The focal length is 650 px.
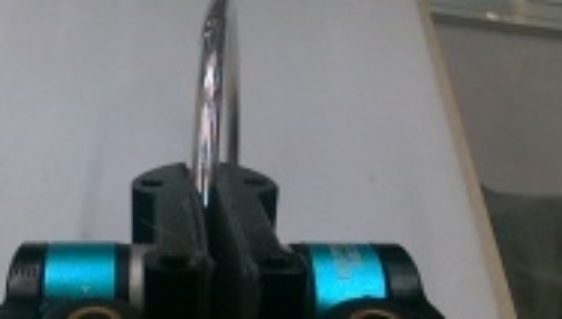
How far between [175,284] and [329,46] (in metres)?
0.163

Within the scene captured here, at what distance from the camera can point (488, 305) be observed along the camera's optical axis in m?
0.188

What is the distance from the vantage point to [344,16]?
0.241 metres

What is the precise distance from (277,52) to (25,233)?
10.4 cm

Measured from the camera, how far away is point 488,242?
20.0 cm

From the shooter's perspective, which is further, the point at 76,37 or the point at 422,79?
the point at 422,79

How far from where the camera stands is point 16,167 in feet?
0.578

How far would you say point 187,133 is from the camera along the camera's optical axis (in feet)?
0.645

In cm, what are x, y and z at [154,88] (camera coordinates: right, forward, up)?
(-4.0, 20.4, 2.2)

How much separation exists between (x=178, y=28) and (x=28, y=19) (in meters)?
0.050

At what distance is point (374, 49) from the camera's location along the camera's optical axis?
23.5cm

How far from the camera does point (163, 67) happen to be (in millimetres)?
209

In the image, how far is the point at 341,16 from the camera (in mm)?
241

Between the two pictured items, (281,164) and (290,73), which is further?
(290,73)

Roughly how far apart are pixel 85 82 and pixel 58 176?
0.036 m

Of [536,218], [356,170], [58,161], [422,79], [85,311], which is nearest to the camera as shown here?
[85,311]

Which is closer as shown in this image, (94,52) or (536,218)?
(94,52)

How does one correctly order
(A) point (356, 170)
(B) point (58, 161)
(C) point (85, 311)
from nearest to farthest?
1. (C) point (85, 311)
2. (B) point (58, 161)
3. (A) point (356, 170)

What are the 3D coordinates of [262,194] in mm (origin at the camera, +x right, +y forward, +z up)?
(-3, 105, -5)

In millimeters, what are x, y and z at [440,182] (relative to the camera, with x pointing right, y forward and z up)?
(46, 209, -7)

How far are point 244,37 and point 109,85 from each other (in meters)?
0.050

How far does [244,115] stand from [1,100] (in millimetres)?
75

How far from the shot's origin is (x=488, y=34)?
4.026 feet
